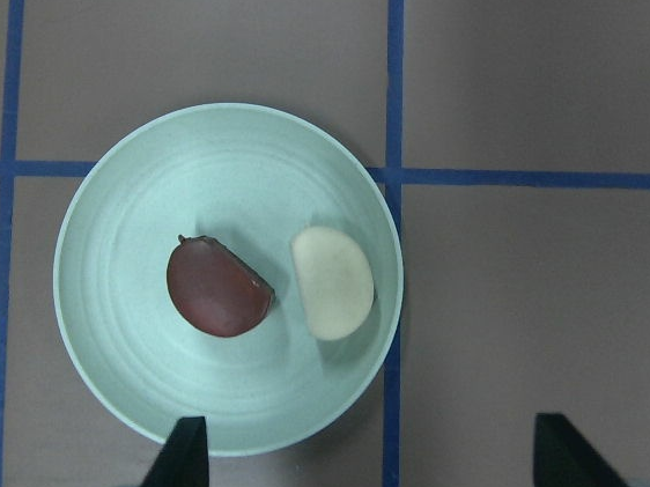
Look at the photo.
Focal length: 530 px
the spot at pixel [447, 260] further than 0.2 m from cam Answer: yes
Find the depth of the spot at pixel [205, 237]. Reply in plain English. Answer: Relative to the camera, the spot at pixel [205, 237] sits at a depth of 0.297 m.
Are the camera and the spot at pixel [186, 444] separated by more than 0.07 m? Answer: yes
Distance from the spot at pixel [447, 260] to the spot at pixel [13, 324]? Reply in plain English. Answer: Between the spot at pixel [13, 324] and the spot at pixel [447, 260], the distance is 0.270 m.
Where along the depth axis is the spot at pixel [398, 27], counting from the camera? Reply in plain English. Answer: Relative to the camera, the spot at pixel [398, 27] sits at a depth of 0.333 m.
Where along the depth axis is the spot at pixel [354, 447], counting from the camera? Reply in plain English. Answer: The camera sees the spot at pixel [354, 447] at a depth of 0.327 m.
